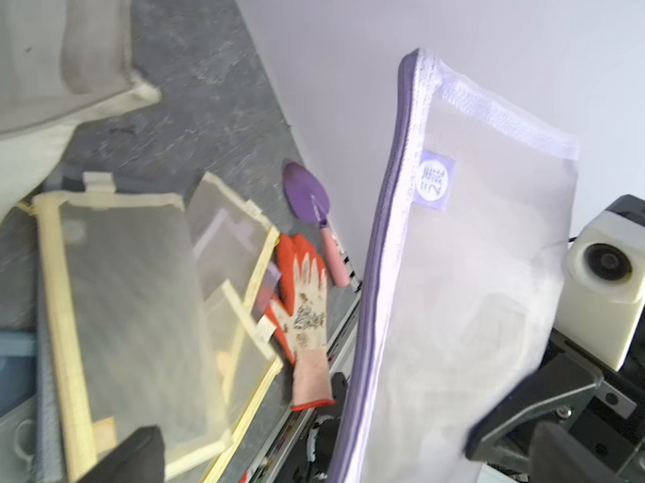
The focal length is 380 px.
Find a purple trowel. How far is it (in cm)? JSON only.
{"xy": [307, 199], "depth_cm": 58.2}
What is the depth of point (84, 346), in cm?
31.1
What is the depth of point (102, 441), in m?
0.30
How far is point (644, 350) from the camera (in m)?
0.22
